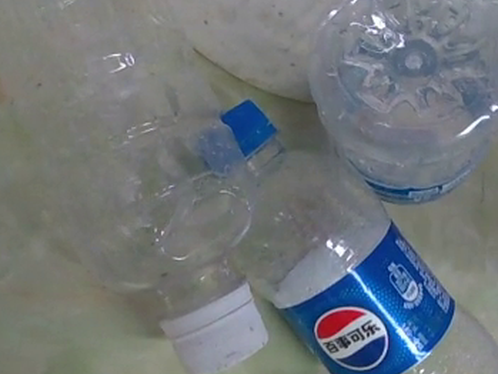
If the blue-labelled bottle at pixel (x=323, y=253) started tipping sideways toward the white cap at pixel (x=221, y=333), which side of the blue-labelled bottle at pixel (x=323, y=253), right or left as the camera sees it, would need a brace? left
When a scanner sweeps this picture from top to bottom, does it reach the white cap at pixel (x=221, y=333) earlier than the blue-labelled bottle at pixel (x=323, y=253)? no
Which side of the white cap at pixel (x=221, y=333), left or right in the camera view, faces away from the blue-labelled bottle at pixel (x=323, y=253)? left
